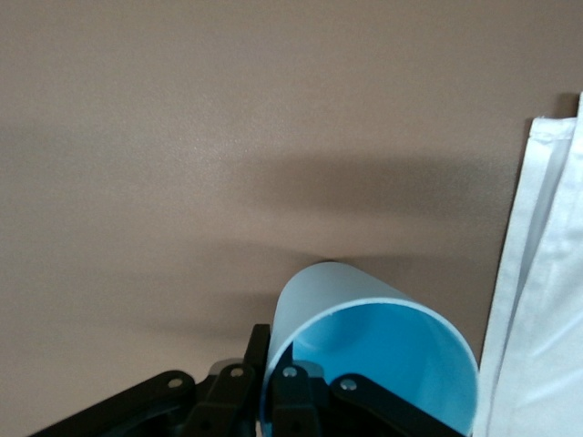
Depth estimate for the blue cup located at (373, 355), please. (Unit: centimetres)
18.8 centimetres

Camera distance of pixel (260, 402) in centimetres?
12.3 centimetres

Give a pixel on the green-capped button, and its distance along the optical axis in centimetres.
not in this picture

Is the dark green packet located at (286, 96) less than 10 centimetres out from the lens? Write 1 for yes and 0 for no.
not visible

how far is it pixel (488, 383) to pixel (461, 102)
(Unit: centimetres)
16.3 centimetres

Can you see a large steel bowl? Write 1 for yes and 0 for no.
0

